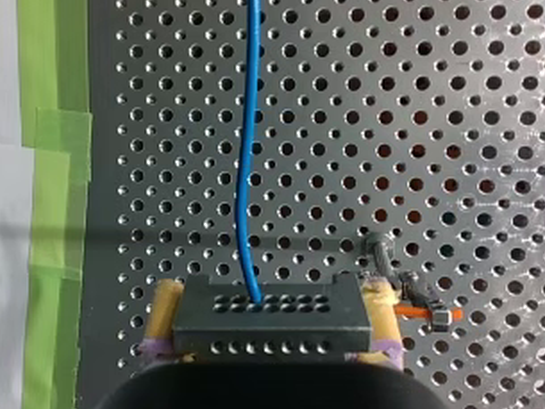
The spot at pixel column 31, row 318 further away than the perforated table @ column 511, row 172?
yes
